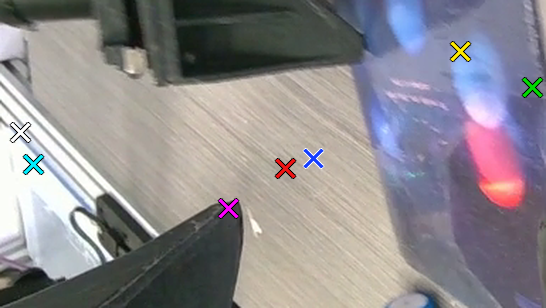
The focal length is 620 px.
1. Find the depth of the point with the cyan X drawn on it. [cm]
74
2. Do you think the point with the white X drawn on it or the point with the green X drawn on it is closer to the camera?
point with the green X drawn on it
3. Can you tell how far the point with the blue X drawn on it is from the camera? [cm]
37
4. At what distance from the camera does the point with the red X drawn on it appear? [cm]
39
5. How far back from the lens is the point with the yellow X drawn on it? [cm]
21
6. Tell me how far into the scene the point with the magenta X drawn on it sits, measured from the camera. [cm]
15
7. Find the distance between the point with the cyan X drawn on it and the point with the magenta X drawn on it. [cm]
64
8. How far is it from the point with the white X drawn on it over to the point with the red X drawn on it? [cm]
44
